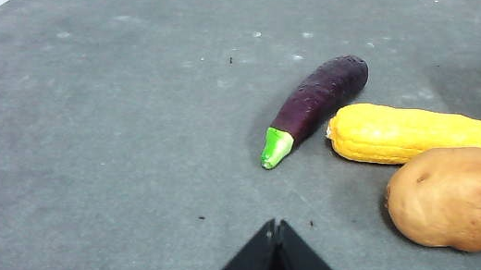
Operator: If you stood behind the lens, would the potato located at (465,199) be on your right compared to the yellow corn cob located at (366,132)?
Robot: yes
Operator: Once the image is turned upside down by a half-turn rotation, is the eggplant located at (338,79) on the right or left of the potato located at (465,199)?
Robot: right
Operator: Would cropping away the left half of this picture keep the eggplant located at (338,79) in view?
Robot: yes
